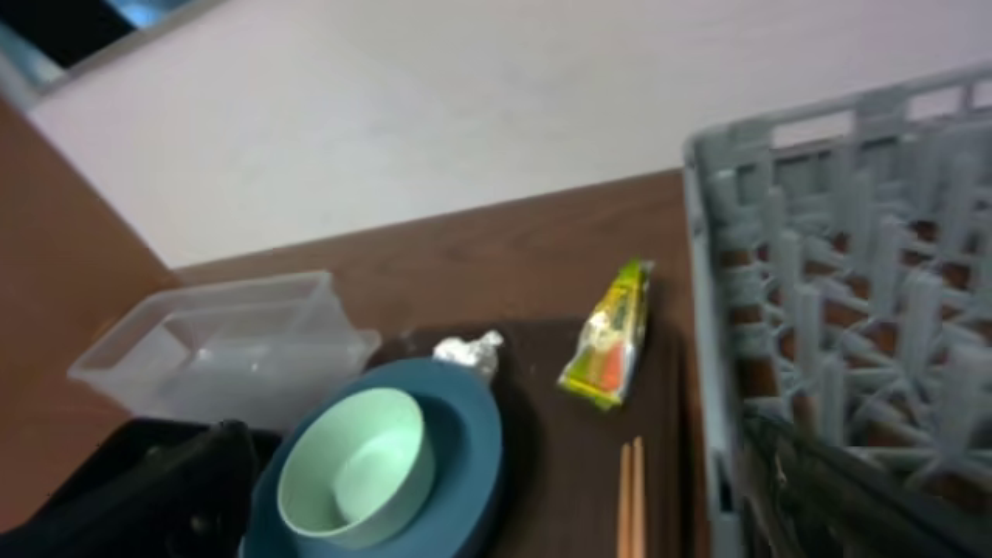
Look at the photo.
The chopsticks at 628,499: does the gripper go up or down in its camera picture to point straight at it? Shift down, then it points at the chopsticks at 628,499.
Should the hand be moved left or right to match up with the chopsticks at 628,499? Right.
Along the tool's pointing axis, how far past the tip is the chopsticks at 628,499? 6.1 inches.
